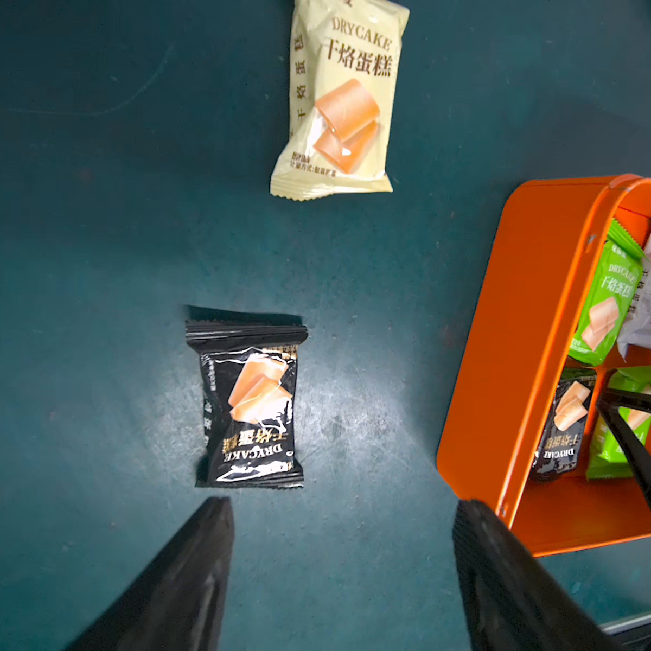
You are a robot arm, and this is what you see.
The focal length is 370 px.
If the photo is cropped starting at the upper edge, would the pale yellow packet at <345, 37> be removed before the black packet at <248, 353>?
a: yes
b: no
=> a
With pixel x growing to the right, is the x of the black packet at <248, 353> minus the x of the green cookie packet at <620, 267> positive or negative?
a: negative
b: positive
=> a
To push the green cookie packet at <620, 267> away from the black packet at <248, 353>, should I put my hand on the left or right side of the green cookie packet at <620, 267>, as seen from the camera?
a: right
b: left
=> b
